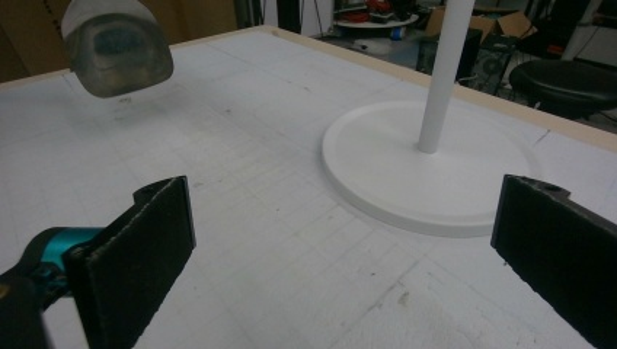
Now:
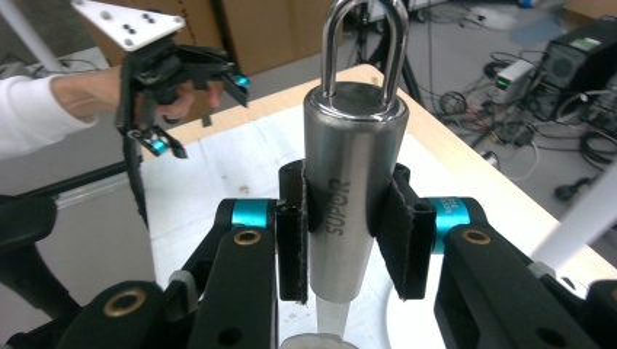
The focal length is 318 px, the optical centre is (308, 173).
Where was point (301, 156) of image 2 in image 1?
[200, 69]
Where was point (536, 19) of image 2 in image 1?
[406, 47]
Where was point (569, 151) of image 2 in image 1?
hidden
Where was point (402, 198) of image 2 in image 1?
on the gripper
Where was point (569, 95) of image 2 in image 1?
hidden
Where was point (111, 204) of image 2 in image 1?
out of view
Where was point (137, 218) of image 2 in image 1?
out of view
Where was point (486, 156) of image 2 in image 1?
hidden
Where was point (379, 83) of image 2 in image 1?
[279, 31]
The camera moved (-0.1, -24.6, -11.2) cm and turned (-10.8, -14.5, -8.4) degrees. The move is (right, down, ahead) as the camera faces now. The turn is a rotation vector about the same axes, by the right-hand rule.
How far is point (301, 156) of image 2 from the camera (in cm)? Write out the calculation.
Same point in image 1: (200, 69)
Lens distortion: small
Corrected for the turn = (200, 69) rotated by (10.8, 14.5, 8.4) degrees = (300, -5)
Shift in y = -5 - 156 = -161 px
Pixels from centre = -5 - 173 = -178 px
Depth = (focal length * move down - pixels from centre * move ahead) / shift = (318 * (-24.6) - (-178) * (-11.2)) / (-161) = (-7822.8 - 1993.6) / (-161) = -9816.4 / (-161) = 61.0 cm
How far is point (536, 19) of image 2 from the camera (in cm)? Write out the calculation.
Same point in image 1: (406, 47)
Lens distortion: small
Corrected for the turn = (406, 47) rotated by (10.8, 14.5, 8.4) degrees = (549, -26)
Shift in y = -26 - 19 = -45 px
Pixels from centre = -26 - 173 = -199 px
Depth = (focal length * move down - pixels from centre * move ahead) / shift = (318 * (-24.6) - (-199) * (-11.2)) / (-45) = (-7822.8 - 2228.8) / (-45) = -10051.6 / (-45) = 223.4 cm
